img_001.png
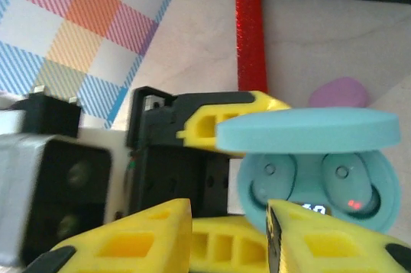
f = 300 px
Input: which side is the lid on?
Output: Right.
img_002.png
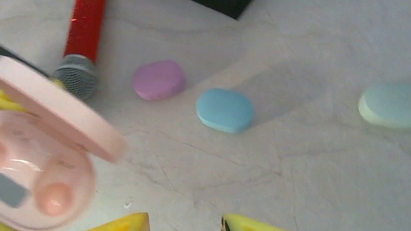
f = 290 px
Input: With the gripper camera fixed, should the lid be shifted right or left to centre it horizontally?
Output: Right.
